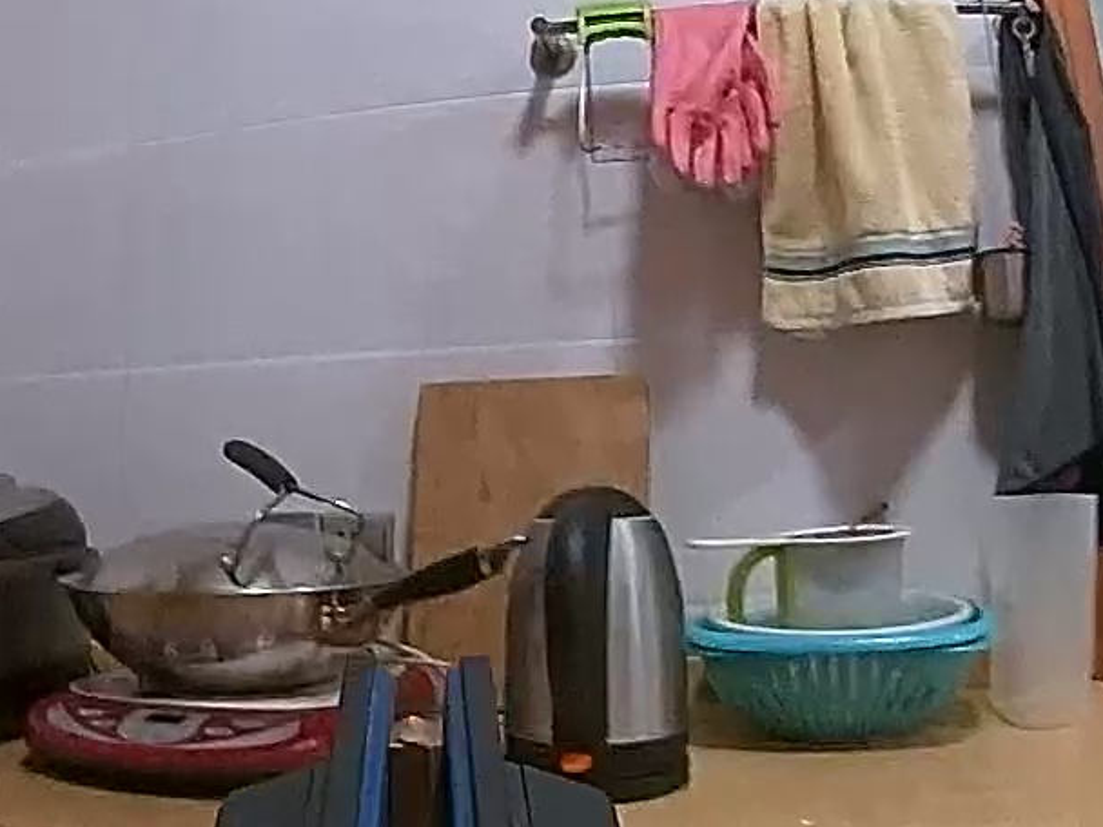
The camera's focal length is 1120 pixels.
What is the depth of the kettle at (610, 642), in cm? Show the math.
Physical size ~ 13.4 cm
Edge pixels: (505, 645), (683, 641)
Size in the image = sqrt((683 - 505)**2 + (645 - 641)**2) = 178 px
Depth = focal length * physical size / size in the image = 1120 * 13.4 / 178 = 84.3 cm
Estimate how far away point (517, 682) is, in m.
0.820
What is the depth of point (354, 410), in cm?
128.4
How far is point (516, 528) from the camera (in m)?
1.171
